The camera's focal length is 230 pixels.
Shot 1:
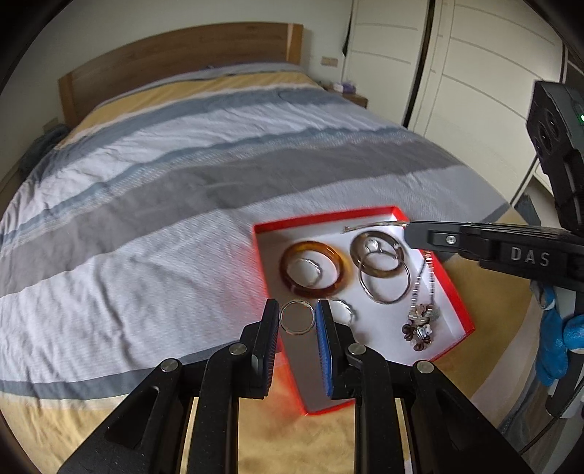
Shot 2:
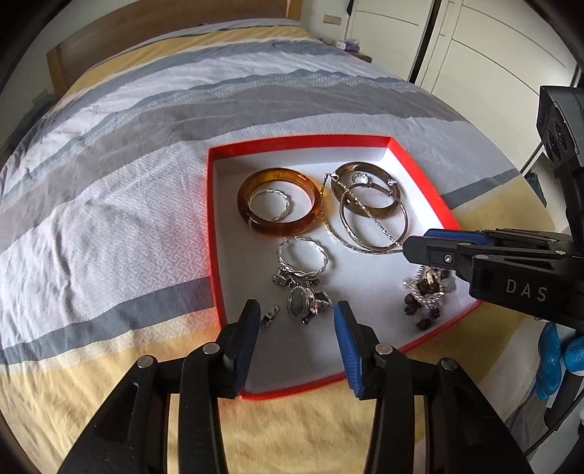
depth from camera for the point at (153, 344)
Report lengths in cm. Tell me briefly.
Its depth is about 12 centimetres.
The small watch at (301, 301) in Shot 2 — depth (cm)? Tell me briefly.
About 16 centimetres.
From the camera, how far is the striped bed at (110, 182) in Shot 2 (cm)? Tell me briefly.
About 20 centimetres from the camera.
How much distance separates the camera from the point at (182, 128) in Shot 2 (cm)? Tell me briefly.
Approximately 25 centimetres.
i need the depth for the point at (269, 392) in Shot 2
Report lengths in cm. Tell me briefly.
10 centimetres.
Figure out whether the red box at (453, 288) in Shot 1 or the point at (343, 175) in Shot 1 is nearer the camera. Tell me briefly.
It looks like the red box at (453, 288) in Shot 1 is nearer.
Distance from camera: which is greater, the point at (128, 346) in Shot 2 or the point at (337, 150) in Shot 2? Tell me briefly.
The point at (337, 150) in Shot 2 sits farther back.
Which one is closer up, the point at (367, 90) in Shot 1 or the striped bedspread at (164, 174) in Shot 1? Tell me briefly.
That would be the striped bedspread at (164, 174) in Shot 1.
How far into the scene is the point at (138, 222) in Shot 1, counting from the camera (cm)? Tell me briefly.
Depth: 28 centimetres.
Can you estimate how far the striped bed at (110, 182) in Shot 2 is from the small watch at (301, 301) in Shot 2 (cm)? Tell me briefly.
I get 26 centimetres.
